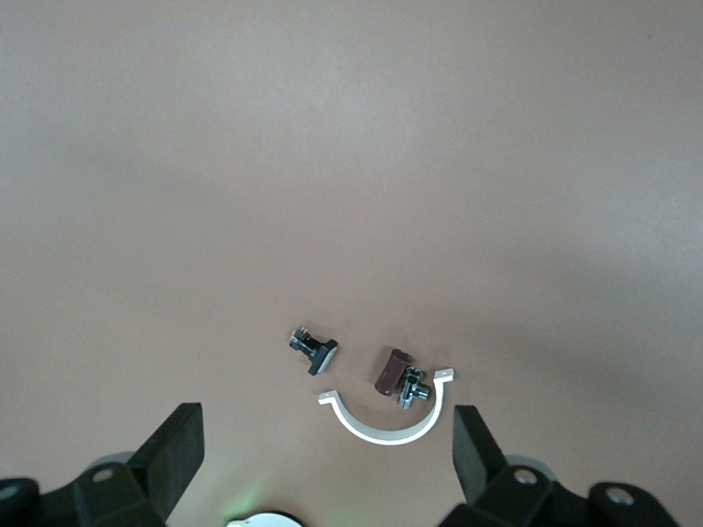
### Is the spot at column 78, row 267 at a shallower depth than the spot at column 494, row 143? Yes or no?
no

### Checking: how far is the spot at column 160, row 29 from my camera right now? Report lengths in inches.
approx. 22.7 inches

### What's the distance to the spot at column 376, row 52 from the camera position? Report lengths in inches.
approx. 20.8 inches

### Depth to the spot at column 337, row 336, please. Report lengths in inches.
approx. 24.4 inches

